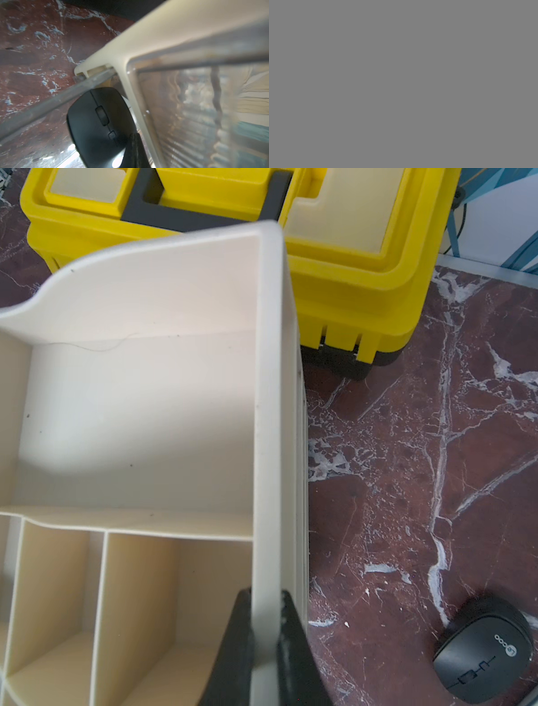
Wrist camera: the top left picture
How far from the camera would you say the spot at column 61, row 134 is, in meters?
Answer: 0.160
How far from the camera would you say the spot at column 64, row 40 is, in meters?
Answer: 0.159
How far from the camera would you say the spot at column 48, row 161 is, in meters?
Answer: 0.151
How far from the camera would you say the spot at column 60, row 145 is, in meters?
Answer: 0.160
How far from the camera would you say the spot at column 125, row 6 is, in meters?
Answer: 0.179
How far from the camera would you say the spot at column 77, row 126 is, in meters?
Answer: 0.081
